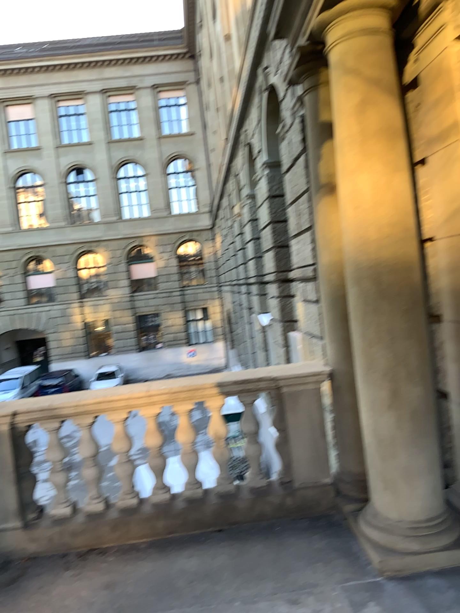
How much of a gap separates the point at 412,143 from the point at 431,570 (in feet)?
8.19

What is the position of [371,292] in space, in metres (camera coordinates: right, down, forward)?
(0.78, -0.04, 2.77)

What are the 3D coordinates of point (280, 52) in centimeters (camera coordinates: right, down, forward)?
(39, -187, 384)

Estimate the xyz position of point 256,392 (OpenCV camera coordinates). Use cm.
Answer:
(19, 64, 350)

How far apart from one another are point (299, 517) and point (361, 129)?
2490mm

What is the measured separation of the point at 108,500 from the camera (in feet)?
11.5

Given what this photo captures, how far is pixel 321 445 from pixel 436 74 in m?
2.44

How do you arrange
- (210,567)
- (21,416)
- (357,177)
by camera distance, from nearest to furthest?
(357,177) → (210,567) → (21,416)

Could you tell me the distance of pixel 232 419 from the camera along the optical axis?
11.6 feet

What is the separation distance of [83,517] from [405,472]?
7.01 feet

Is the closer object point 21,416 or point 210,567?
point 210,567

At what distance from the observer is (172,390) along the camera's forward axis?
3.44m

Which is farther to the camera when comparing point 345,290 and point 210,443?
point 210,443

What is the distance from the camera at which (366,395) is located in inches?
112

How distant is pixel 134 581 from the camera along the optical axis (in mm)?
2918

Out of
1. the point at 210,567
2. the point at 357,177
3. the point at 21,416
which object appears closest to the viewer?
the point at 357,177

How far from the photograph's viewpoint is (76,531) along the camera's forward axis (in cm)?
342

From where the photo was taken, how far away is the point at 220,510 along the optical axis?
347 centimetres

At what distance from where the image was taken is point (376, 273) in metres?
2.76

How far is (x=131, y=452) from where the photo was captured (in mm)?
3508

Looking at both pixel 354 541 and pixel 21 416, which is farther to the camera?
pixel 21 416

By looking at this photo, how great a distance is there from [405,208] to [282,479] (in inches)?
78.0

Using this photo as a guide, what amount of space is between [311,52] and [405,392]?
231 cm
